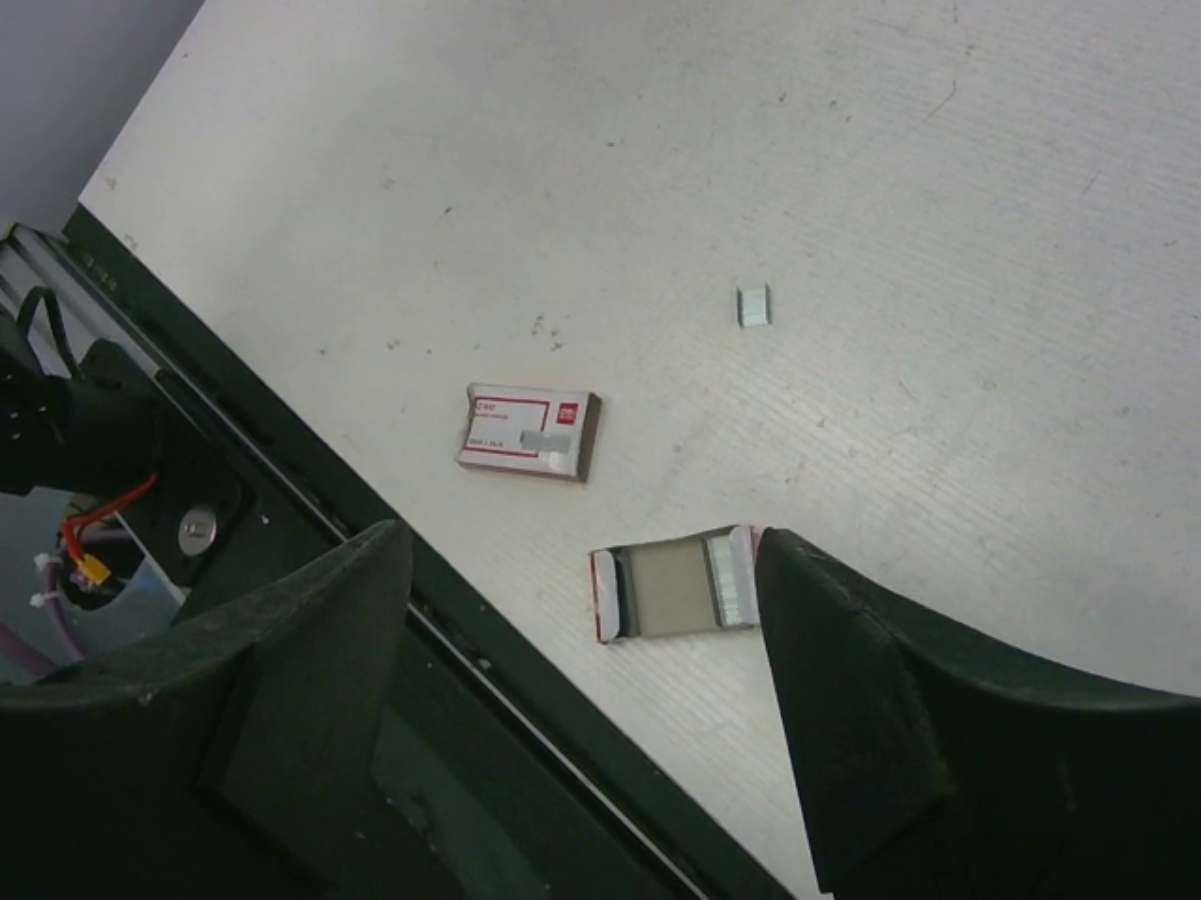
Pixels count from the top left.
Question: Looking at the red-and-white box at (522, 430), how wide is it? (in centimeters)
Answer: 3.9 centimeters

Question: what is distance of the red-and-white box at (522, 430) to the camera
(in centimeters)
Answer: 33.8 centimeters

